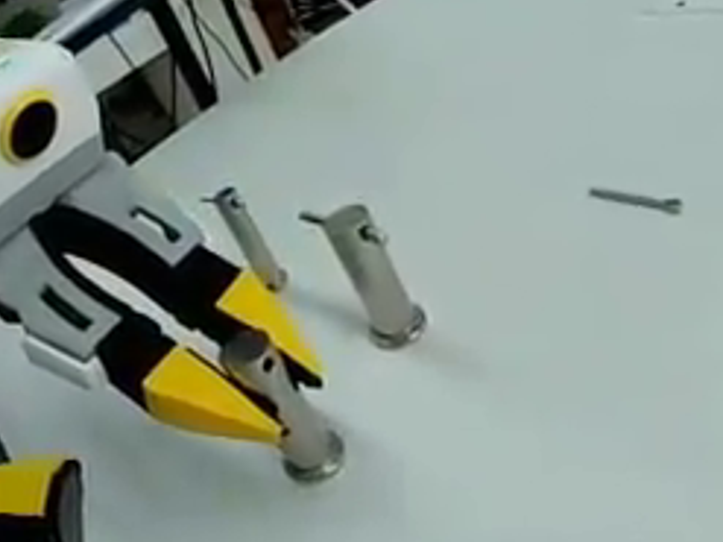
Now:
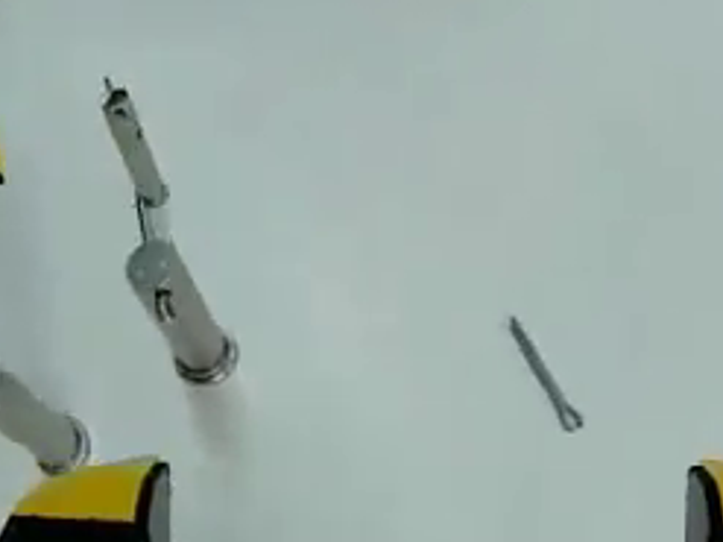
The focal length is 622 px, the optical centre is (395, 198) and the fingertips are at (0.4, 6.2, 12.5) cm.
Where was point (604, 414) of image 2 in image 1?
[693, 195]
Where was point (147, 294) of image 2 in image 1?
[354, 236]
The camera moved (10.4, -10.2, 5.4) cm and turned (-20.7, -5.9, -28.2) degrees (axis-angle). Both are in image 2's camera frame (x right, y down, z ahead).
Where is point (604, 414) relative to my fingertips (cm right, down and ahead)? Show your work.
Same point in image 1: (693, 195)
Lens distortion: large, but it mostly cancels out here
Corrected for the turn = (693, 195) rotated by (20.7, 5.9, 28.2) degrees = (802, 139)
Shift in y = 139 - 414 = -275 px
Pixels from centre = 139 - 198 = -59 px
Depth = (focal length * move down - pixels from centre * move ahead) / shift = (622 * (-10.2) - (-59) * 5.4) / (-275) = (-6344.4 - (-318.6)) / (-275) = -6025.8 / (-275) = 21.9 cm
Right of the camera ≈ 8.0 cm
Down from the camera ≈ 8.3 cm
Offset = (right, down, depth) - fingertips = (8.0, 8.3, 21.9) - (0.4, 6.2, 12.5) = (7.6, 2.1, 9.4) cm
Between the fingers? no
